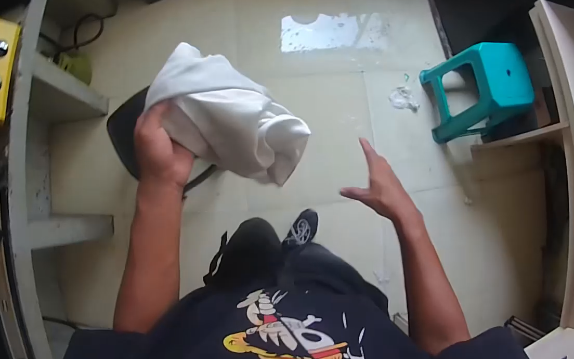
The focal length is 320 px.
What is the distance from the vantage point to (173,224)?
0.374m

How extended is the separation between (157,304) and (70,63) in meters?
1.436

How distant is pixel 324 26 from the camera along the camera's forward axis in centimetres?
144.2

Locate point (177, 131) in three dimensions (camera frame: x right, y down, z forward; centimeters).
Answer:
(-13.8, -5.9, 38.4)

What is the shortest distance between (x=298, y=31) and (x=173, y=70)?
1.270 metres

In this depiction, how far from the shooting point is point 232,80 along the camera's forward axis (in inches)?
15.53

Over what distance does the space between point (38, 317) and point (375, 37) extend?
1900mm

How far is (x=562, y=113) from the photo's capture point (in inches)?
31.07

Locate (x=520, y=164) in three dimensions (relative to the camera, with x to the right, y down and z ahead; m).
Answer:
(1.276, -0.039, 1.398)

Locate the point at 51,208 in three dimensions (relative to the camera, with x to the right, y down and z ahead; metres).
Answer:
(-1.266, 0.197, 1.387)

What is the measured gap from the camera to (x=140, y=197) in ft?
1.156

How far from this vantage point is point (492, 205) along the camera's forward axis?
143.9cm

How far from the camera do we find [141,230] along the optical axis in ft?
1.145

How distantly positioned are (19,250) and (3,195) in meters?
0.189

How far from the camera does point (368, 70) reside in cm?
148.0

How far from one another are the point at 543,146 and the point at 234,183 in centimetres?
168.4

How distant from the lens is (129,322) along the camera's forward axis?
0.326 m
